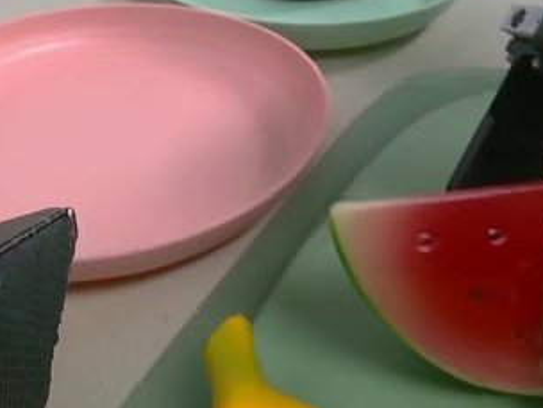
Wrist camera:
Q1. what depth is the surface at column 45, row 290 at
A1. 0.090 meters

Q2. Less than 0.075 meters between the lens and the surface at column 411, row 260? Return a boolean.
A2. False

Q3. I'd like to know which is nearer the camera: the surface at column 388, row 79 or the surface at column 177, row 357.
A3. The surface at column 177, row 357

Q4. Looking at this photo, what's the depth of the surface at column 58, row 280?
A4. 0.096 meters

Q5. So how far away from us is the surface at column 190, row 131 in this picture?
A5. 0.298 meters

